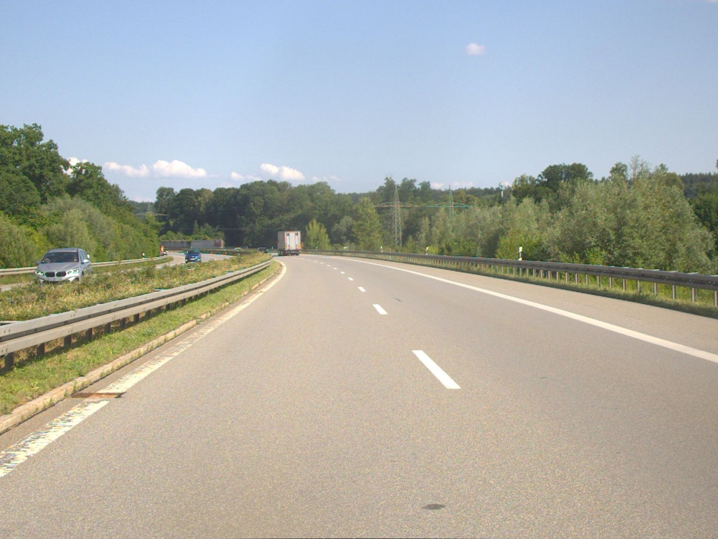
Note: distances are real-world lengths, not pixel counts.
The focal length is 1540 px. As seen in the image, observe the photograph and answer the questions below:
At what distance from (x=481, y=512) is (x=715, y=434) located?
427cm

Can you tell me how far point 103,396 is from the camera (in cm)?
1589

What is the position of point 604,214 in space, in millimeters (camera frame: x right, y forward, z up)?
(11735, 73630, 2636)

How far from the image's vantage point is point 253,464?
35.5 feet

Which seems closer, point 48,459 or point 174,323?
point 48,459

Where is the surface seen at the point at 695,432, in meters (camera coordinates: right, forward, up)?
(2.74, 12.52, -1.32)

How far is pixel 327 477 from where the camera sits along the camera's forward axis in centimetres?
1019

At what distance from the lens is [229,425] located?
13216mm

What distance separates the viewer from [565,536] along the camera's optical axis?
8.14 meters

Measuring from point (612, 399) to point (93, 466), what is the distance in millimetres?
6069

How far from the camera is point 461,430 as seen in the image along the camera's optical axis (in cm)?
1280

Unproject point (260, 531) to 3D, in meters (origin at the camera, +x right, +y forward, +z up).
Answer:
(-0.53, 8.31, -1.40)

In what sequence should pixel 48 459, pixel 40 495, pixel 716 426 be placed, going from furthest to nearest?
pixel 716 426, pixel 48 459, pixel 40 495

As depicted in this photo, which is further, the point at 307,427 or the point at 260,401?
the point at 260,401

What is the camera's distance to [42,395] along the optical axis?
14.9 meters

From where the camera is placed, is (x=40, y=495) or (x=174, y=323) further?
(x=174, y=323)

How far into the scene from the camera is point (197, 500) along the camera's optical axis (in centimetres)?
943

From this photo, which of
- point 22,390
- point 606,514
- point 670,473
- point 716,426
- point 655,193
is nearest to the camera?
point 606,514

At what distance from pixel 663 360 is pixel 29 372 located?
8.01 m

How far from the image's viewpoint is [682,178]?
74081 millimetres

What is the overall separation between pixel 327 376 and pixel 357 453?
6.71 metres

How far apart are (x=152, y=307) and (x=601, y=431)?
15131 mm

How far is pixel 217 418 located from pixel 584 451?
3.71m
